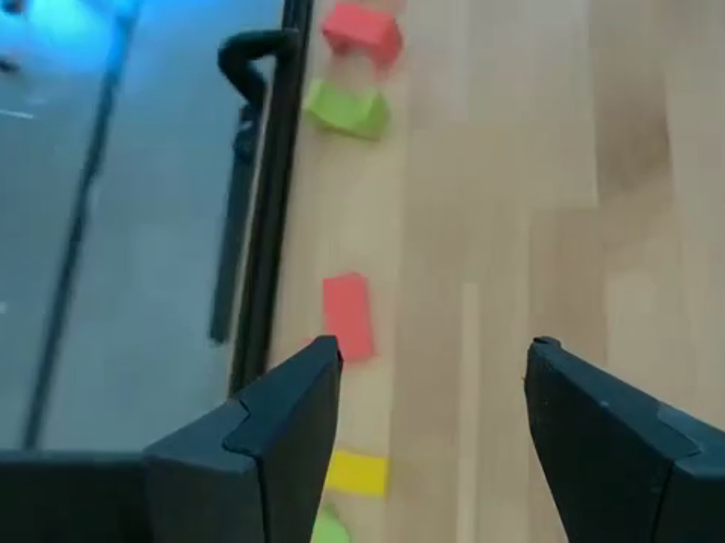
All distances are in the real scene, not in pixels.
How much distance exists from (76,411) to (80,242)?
0.554 metres

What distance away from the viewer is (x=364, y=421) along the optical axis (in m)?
0.343

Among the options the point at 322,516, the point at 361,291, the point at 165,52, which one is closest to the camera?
the point at 322,516

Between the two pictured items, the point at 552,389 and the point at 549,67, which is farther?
the point at 549,67

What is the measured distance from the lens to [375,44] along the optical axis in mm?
406

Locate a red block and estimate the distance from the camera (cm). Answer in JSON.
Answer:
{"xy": [346, 315], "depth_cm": 36.1}

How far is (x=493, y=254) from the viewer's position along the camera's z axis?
1.139 feet

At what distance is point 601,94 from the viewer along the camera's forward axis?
1.161 feet

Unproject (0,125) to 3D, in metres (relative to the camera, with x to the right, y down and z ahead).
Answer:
(-1.421, -0.573, 1.990)

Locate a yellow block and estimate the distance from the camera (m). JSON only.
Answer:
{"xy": [352, 475], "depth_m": 0.325}

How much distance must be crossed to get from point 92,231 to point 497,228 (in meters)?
1.637

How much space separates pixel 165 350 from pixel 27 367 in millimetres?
513

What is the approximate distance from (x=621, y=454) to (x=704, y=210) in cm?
31.3

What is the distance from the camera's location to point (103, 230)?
1640 millimetres

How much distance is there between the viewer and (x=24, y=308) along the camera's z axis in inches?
64.85

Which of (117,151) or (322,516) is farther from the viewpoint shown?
(117,151)

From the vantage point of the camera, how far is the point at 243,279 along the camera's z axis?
39.4 centimetres

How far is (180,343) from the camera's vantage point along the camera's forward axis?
1400 mm

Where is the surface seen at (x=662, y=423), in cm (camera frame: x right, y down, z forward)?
(4.1, 2.1, 6.4)
